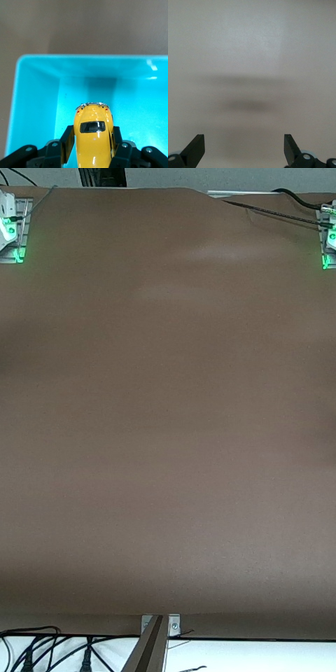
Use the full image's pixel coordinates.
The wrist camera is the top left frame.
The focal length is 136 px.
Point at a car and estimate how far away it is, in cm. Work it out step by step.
Location: (93, 134)
Endpoints: (76, 138), (115, 133)
Apparent span = √((115 − 76)² + (138 − 133)²) = 39 px
Real span ≈ 4.2 cm
Distance from the camera = focal length × real span / apparent span = 136 × 4.2 / 39 = 14.6 cm
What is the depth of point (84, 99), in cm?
26.2
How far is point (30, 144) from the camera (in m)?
0.203
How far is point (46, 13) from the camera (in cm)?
30.2
